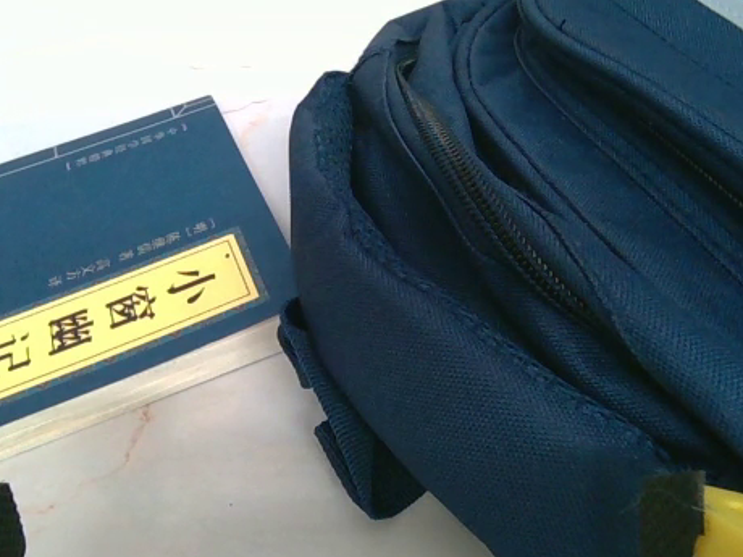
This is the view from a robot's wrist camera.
The zipper @ (448, 150) within 21 centimeters of the fingers' ends? (yes/no) yes
Should you shift left or right to be lined up with the backpack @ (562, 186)? right
If I wanted my jaws lined up with the book, how far would I slide sideways? [cm] left: 10.6 centimeters
The backpack: how far in front of the fingers, along the direction the hand points? [cm] 8.9 centimeters
Say the depth of the book. [cm] 20.9 centimeters
If I want the jaws centered on the backpack vertically in the wrist view, how far up or down do I go? [cm] up: 2.2 centimeters
